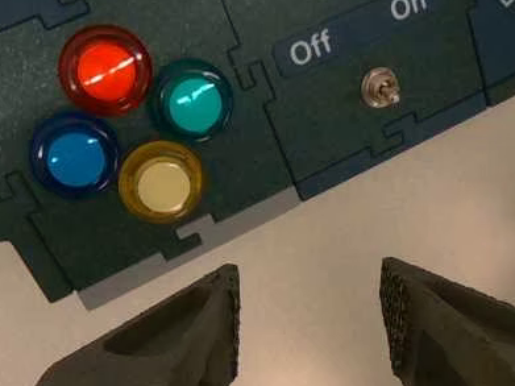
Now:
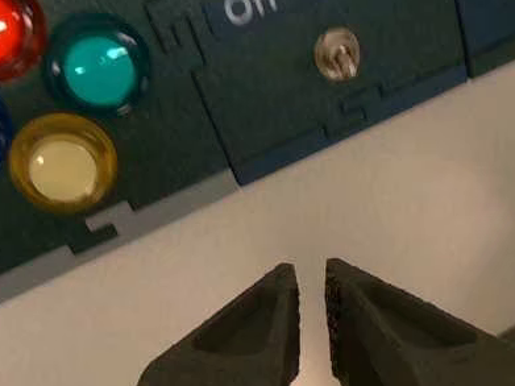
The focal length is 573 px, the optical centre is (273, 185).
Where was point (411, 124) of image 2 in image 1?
[434, 152]
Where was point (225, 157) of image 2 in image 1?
[290, 175]
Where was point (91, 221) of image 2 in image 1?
[181, 232]
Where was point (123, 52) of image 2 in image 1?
[212, 89]
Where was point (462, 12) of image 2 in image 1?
[480, 51]
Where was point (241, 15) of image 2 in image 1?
[303, 58]
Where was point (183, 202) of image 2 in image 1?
[255, 214]
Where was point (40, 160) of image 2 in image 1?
[144, 178]
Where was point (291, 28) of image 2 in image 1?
[343, 68]
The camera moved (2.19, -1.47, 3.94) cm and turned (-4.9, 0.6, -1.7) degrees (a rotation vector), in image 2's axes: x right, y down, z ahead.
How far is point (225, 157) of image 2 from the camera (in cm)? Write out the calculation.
Match in image 1: (290, 175)
Lens distortion: small
Without the rotation = (290, 175) rotated by (4.9, -0.6, 1.7) degrees = (285, 126)
Shift in x = 285 - 225 = 60 px
Pixels from centre = 285 - 273 = 12 px
Depth = (focal length × move right - pixels from centre × move ahead) / shift = (573 × 2.19 - 12 × 3.94) / 60 = (1254.87 - 47.28) / 60 = 1207.59 / 60 = 20.1 cm
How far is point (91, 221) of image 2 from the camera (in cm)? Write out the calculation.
Match in image 1: (181, 232)
Lens distortion: small
Without the rotation = (181, 232) rotated by (4.9, -0.6, 1.7) degrees = (175, 180)
Shift in x = 175 - 91 = 84 px
Pixels from centre = 175 - 273 = -98 px
Depth = (focal length × move right - pixels from centre × move ahead) / shift = (573 × 2.19 - (-98) × 3.94) / 84 = (1254.87 - (-386.12)) / 84 = 1640.99 / 84 = 19.5 cm
